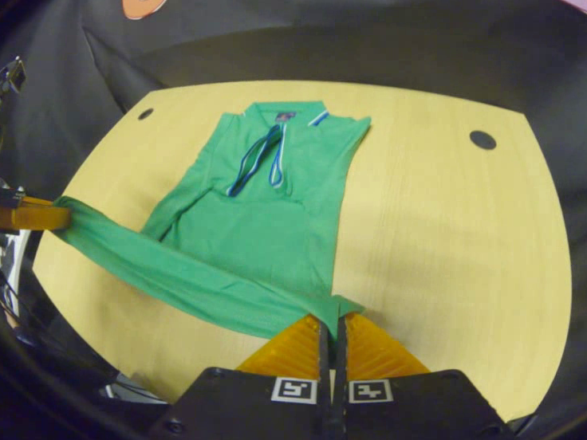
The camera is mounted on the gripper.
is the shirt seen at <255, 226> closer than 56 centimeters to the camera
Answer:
yes
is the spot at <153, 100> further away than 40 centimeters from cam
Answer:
yes
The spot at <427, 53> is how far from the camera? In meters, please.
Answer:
0.330 meters
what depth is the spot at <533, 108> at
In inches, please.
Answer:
12.5 inches
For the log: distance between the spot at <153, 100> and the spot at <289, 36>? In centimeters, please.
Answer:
52.7 centimeters
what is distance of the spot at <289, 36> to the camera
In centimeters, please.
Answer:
39.2 centimeters
